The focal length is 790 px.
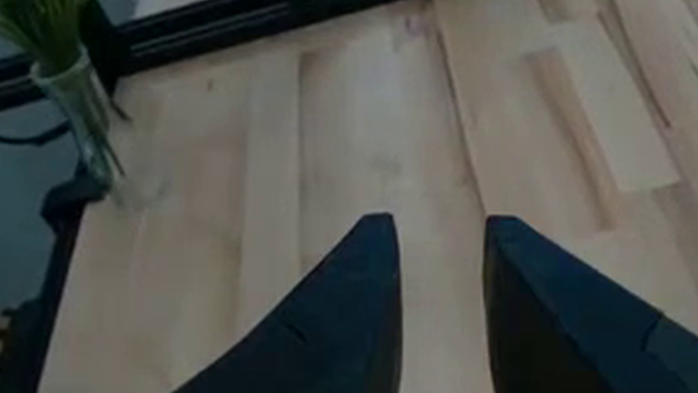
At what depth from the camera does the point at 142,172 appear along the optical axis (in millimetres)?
712

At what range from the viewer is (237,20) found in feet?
2.643

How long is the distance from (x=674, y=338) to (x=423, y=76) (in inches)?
24.78

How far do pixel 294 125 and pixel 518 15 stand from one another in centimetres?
22.6

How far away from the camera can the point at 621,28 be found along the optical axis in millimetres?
655

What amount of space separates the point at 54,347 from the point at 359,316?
0.581 metres

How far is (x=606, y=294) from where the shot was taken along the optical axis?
3.17 inches

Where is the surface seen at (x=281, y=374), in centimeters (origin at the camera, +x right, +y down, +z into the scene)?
(-0.5, 1.4, 6.5)

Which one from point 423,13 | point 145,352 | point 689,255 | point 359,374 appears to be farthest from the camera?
point 423,13

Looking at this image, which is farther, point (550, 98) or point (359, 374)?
point (550, 98)

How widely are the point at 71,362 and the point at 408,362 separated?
0.823ft

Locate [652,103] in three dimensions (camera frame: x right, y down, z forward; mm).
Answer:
(230, -70, 590)

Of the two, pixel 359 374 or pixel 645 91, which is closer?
pixel 359 374

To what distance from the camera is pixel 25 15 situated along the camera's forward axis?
51.8 cm

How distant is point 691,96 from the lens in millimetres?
584

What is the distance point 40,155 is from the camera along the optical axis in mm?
846

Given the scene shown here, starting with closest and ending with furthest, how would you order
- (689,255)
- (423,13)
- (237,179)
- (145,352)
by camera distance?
(689,255)
(145,352)
(237,179)
(423,13)

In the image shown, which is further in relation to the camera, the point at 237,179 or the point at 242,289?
the point at 237,179

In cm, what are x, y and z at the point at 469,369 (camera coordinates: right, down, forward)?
(7.4, 10.4, 49.5)

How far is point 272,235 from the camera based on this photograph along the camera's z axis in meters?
0.617

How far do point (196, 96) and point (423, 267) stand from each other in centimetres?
32.4

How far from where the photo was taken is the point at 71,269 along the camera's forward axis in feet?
2.152

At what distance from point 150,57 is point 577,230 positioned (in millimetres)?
486
